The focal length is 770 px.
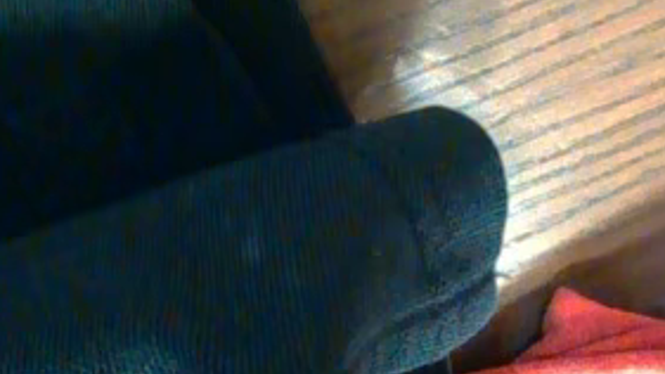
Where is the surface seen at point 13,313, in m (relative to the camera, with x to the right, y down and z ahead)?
(-0.044, 0.018, 0.105)

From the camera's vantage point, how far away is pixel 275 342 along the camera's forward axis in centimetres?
10.0

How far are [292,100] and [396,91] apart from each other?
0.019 metres

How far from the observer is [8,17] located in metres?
0.119

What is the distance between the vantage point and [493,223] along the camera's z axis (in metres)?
0.113

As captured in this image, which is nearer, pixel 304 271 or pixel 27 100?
pixel 304 271

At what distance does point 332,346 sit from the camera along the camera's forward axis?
0.331ft

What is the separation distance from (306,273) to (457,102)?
5.3 centimetres

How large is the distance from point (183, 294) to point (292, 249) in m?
0.016

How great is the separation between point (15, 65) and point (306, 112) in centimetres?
4.8

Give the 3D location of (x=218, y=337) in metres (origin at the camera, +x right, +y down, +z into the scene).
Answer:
(-0.015, 0.020, 0.101)

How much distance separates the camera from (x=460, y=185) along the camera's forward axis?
109mm

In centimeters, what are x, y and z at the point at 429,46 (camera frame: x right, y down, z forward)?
(1.7, -2.4, 13.3)

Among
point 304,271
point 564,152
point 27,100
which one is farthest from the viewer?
point 564,152

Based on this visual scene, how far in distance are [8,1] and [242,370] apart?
2.69 inches

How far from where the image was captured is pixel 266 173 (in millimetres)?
107

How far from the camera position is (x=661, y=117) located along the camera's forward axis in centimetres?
14.7

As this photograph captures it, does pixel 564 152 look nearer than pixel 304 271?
No

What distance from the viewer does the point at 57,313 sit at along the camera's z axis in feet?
0.340

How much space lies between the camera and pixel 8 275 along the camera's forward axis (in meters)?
0.107

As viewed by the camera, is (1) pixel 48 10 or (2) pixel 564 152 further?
(2) pixel 564 152

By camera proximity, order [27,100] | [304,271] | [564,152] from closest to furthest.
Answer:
[304,271] → [27,100] → [564,152]
